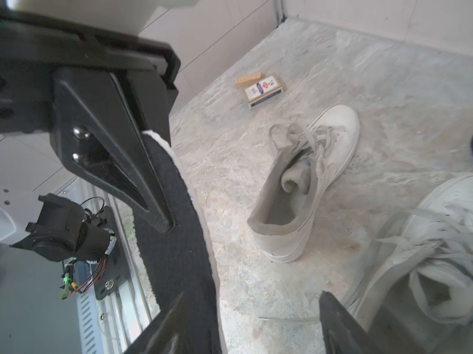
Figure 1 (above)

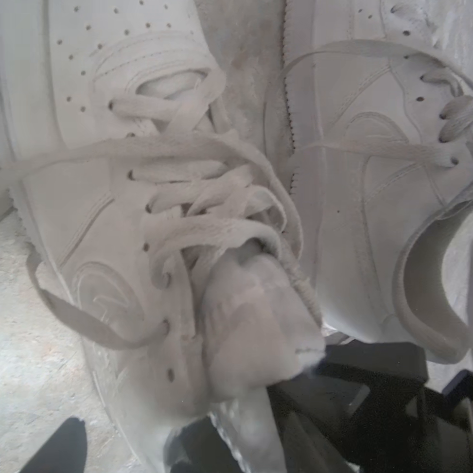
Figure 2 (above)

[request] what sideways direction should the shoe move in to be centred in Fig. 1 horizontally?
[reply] left
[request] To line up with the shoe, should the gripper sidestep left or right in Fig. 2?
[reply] right
